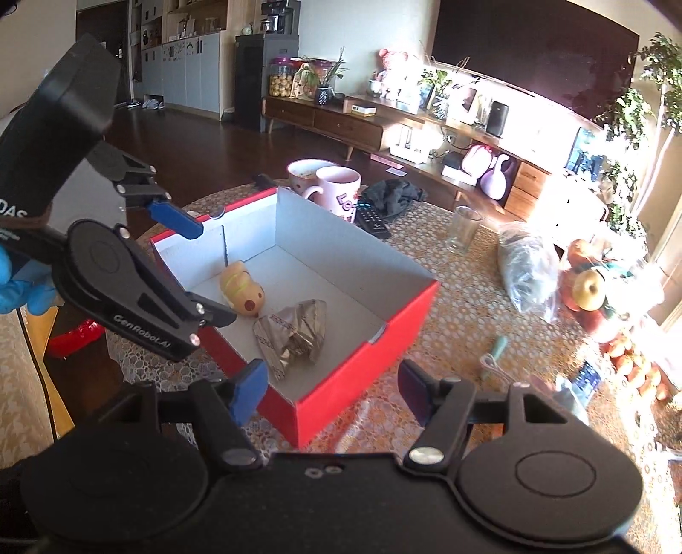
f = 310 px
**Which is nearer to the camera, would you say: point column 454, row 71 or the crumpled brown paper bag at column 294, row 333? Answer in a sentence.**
Between point column 454, row 71 and the crumpled brown paper bag at column 294, row 333, the one more in the foreground is the crumpled brown paper bag at column 294, row 333.

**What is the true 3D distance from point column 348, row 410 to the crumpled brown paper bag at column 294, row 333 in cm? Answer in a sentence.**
The estimated distance from the crumpled brown paper bag at column 294, row 333 to point column 348, row 410 is 10.3 centimetres.

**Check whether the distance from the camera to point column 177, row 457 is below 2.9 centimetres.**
Nope.

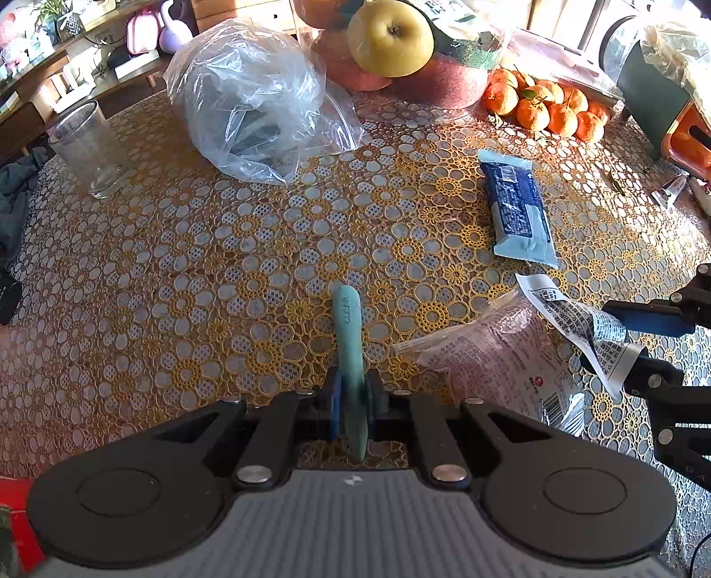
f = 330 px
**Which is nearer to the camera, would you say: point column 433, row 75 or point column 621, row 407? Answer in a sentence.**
Between point column 433, row 75 and point column 621, row 407, the one more in the foreground is point column 621, row 407.

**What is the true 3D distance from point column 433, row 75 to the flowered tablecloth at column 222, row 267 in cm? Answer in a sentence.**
The estimated distance from the flowered tablecloth at column 222, row 267 to point column 433, row 75 is 22.5 centimetres.

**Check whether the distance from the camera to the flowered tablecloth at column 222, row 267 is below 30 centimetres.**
Yep.

